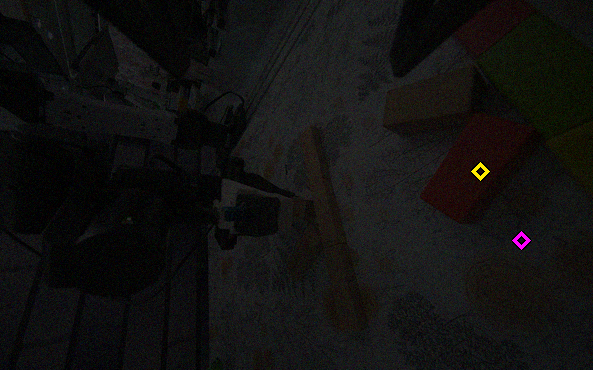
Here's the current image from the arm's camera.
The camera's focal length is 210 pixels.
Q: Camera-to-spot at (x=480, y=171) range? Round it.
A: 12 centimetres
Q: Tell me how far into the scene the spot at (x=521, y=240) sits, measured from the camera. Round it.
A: 13 centimetres
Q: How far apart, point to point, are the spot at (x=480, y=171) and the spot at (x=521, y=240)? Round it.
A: 5 centimetres
